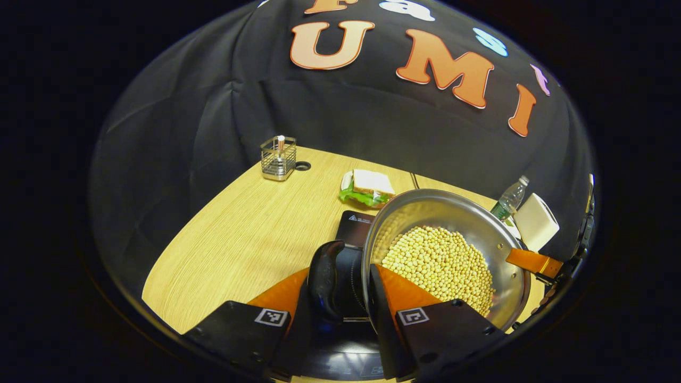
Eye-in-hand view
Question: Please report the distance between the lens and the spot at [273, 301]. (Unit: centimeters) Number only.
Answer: 7.8

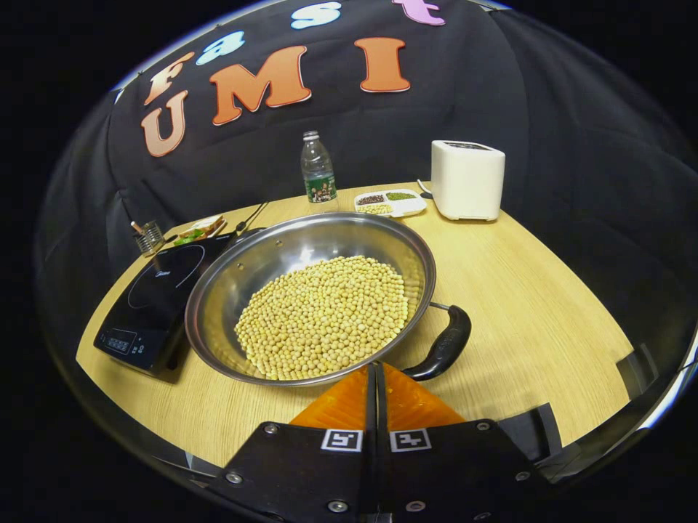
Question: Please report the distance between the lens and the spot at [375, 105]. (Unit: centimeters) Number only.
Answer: 58.4

